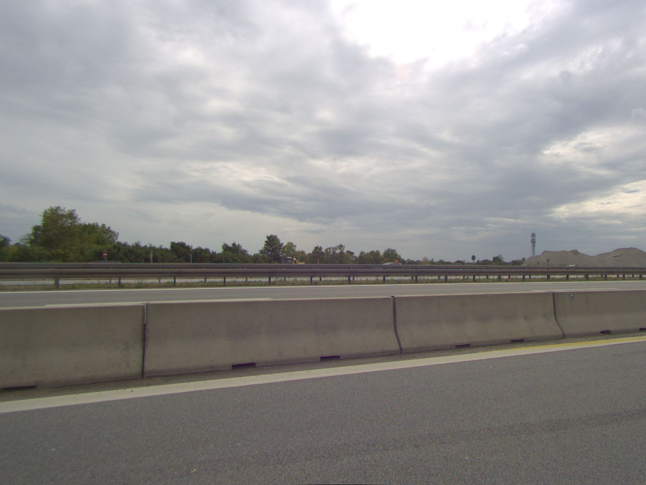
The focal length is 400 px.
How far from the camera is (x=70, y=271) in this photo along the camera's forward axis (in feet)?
50.0

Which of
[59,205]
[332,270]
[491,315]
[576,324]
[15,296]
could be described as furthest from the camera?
[59,205]

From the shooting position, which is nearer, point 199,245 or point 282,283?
point 282,283

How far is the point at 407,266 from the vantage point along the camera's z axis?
79.7 feet

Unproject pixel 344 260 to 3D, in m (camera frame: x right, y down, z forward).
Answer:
(1.23, 1.00, 22.29)

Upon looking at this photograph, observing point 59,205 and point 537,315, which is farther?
point 59,205

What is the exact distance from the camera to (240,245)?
77519mm

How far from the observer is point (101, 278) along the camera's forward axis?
59.0ft

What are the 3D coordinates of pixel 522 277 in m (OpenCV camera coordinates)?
(12.29, 2.08, 23.82)

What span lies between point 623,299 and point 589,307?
3.68ft

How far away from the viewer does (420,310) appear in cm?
634

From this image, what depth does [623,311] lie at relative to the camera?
805 cm

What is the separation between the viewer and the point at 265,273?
17.8 m

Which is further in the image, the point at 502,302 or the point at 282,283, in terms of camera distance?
the point at 282,283

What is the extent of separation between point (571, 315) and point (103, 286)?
50.0 feet

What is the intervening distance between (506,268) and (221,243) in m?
60.8

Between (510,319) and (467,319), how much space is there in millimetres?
988

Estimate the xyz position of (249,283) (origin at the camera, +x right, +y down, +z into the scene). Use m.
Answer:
(-3.07, 1.67, 16.82)

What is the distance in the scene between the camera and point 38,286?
14862mm

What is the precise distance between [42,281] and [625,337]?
19522 millimetres

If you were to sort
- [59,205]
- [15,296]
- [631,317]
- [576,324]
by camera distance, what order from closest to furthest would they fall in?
[576,324]
[631,317]
[15,296]
[59,205]

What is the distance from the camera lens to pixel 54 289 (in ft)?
46.3

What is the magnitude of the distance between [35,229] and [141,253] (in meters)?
22.4
